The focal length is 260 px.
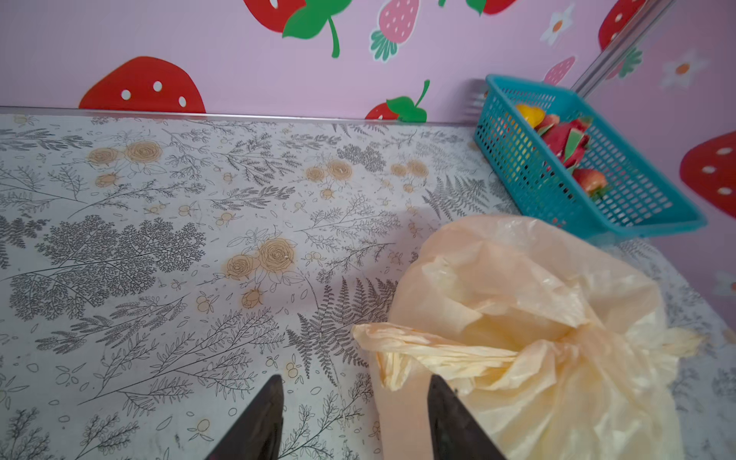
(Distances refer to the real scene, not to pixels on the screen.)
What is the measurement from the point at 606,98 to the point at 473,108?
1.089 feet

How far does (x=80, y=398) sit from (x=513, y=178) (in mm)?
616

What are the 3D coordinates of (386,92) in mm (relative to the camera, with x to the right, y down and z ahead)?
(57, -271, 498)

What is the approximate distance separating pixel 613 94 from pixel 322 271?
797 millimetres

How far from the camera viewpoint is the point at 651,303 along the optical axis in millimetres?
188

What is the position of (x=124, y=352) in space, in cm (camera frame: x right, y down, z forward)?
(-20.6, 9.1, 22.7)

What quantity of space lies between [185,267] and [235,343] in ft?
0.316

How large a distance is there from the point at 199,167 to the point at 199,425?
28.2 cm

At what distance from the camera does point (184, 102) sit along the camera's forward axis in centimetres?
40.2

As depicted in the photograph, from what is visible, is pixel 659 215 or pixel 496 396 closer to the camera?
pixel 496 396

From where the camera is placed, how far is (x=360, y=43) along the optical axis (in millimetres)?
417

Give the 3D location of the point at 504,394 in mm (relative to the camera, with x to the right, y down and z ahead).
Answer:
(91, 88, 159)

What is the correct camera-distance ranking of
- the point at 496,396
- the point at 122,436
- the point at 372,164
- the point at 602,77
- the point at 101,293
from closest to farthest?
the point at 496,396, the point at 122,436, the point at 101,293, the point at 372,164, the point at 602,77

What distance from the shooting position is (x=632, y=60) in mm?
571

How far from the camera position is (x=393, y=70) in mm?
469

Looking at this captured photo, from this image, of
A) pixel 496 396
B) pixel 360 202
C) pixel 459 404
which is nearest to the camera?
pixel 459 404

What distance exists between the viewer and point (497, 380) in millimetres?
156

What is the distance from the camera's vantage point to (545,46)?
53.3 cm

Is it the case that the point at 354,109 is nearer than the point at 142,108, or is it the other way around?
the point at 142,108

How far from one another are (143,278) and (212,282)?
0.211ft

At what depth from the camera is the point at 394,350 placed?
5.92 inches

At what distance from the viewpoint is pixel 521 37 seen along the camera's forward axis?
0.499 meters

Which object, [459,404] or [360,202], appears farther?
[360,202]
